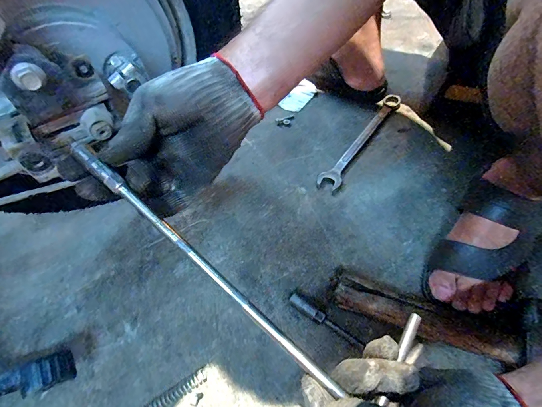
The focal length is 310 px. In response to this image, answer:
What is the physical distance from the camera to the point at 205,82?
0.782 ft

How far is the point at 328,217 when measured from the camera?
1.603 ft

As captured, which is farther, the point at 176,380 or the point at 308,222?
the point at 308,222

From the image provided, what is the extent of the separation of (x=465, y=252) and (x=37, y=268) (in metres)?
0.632

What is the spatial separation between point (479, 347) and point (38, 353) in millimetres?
546

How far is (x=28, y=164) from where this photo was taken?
240 mm

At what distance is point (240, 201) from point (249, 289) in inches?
5.92

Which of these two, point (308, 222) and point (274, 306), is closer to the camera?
point (274, 306)

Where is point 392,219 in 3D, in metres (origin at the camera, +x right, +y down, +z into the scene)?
(0.188, 0.025, 0.479)

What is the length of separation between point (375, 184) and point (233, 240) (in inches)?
9.82

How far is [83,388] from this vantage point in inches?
15.19

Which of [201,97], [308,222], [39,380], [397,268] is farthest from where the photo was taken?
[308,222]

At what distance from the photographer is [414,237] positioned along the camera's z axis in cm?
45.8

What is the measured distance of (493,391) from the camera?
20.4 centimetres

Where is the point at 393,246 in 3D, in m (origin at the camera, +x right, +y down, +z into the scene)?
(0.181, 0.063, 0.456)

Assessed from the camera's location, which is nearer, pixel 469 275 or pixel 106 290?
pixel 469 275

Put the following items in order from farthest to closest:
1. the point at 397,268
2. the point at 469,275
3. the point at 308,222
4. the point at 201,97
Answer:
the point at 308,222, the point at 397,268, the point at 469,275, the point at 201,97

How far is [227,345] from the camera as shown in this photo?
39.7 cm

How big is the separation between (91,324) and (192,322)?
0.141 metres

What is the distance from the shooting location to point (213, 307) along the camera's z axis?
0.428m

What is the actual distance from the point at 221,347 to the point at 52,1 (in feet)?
1.304

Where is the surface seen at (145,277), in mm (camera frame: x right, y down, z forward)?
(-185, 109, 457)

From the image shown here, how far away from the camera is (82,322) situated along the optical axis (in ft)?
1.409
